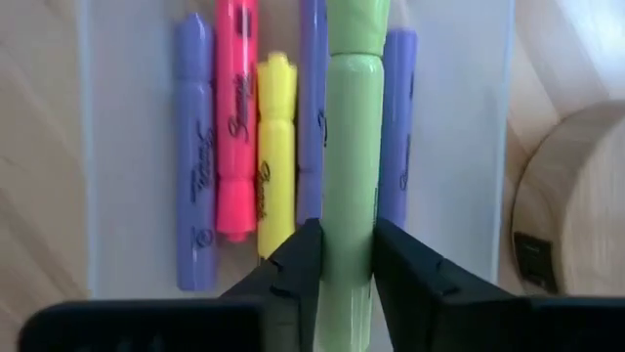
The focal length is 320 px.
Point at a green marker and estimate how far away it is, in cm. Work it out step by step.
Location: (356, 16)
Edge pixels: (324, 175), (377, 176)
Size in pixels = sqrt((377 - 324)^2 + (176 - 175)^2) = 53 px
Actual size: about 1.5 cm
Distance from the camera = focal length * actual size / size in pixels = 320 * 1.5 / 53 = 9.1 cm
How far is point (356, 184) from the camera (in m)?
0.088
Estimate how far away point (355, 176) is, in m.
0.087
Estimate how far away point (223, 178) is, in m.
0.138
